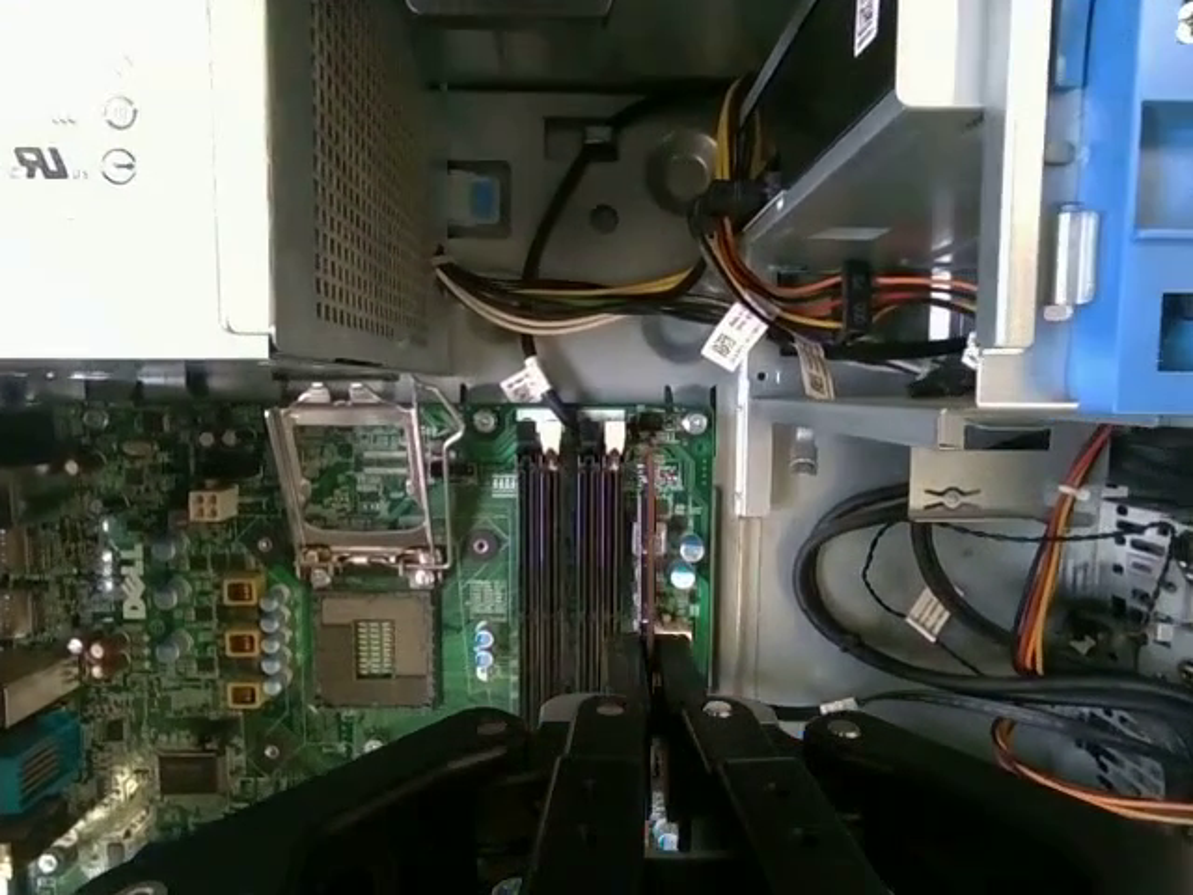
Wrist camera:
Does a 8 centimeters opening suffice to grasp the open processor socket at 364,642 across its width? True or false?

True

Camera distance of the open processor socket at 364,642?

~26 centimeters

